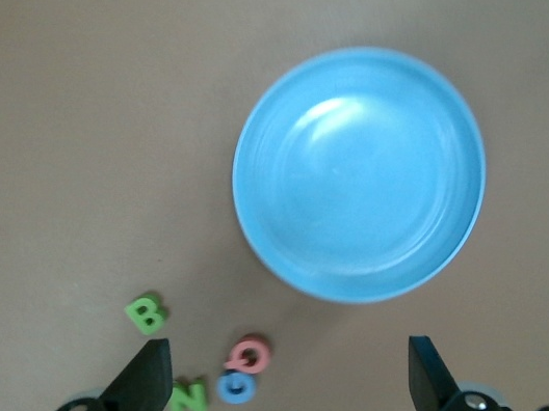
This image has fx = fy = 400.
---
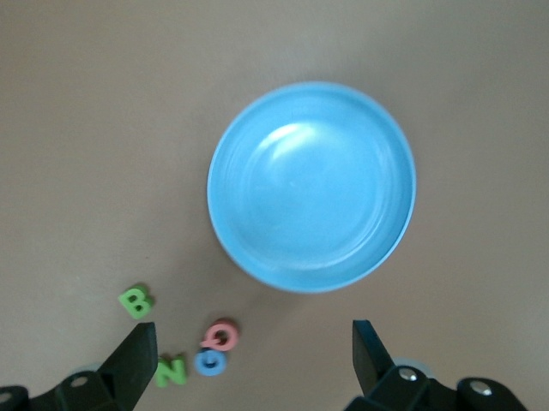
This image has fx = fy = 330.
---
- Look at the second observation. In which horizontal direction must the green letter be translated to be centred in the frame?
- right
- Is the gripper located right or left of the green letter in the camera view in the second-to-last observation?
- right
